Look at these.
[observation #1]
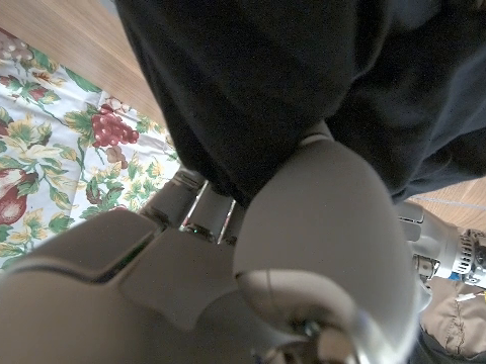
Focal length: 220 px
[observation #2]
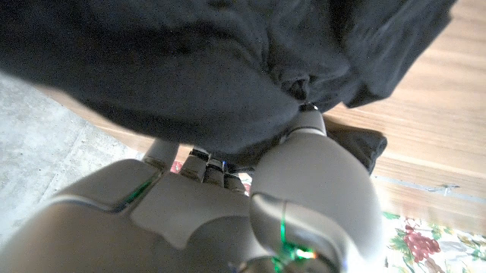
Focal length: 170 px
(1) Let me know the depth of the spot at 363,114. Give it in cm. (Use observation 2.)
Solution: 12.0
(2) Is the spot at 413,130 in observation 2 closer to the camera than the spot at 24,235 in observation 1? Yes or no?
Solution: yes
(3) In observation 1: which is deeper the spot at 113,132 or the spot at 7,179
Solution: spot at 113,132
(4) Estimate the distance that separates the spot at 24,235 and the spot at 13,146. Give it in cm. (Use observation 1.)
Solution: 13.7
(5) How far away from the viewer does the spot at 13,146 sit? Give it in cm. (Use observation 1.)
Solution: 41.5
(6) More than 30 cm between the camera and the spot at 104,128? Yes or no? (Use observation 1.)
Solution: yes
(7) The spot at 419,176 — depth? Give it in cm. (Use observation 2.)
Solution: 18.1
